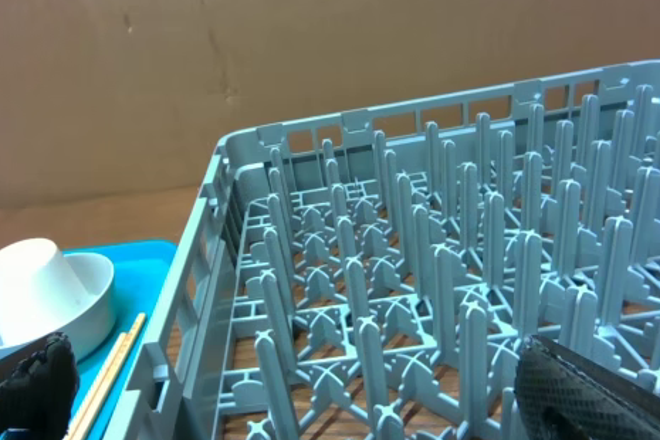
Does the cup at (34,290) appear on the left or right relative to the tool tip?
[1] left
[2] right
1
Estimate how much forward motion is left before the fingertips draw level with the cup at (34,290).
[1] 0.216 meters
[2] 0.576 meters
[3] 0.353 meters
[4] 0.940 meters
1
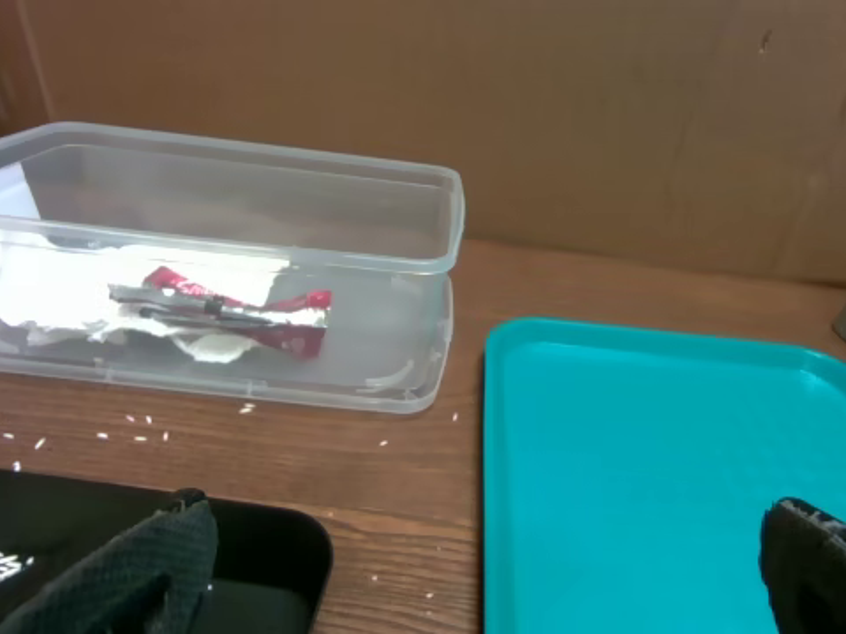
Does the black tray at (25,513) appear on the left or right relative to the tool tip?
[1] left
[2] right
1
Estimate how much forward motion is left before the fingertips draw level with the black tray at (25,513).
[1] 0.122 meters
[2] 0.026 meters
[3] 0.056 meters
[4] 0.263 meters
1
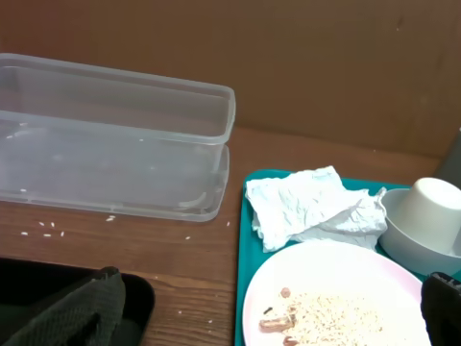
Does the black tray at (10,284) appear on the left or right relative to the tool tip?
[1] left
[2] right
1
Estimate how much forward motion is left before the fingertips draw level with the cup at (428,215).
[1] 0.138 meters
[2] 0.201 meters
2
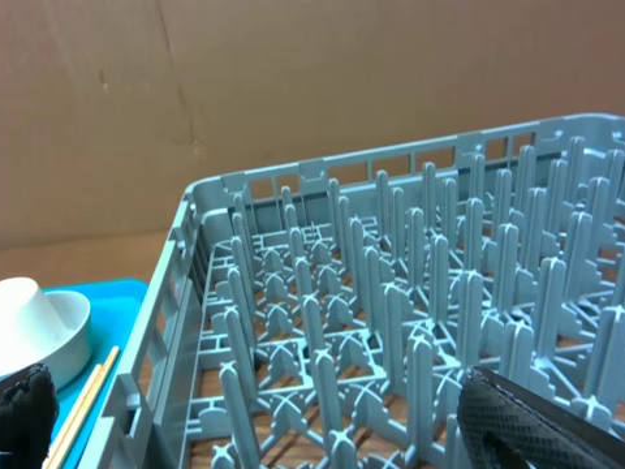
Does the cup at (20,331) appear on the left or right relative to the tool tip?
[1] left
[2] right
1
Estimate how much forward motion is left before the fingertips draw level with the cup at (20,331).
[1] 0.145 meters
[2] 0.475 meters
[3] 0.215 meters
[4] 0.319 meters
3
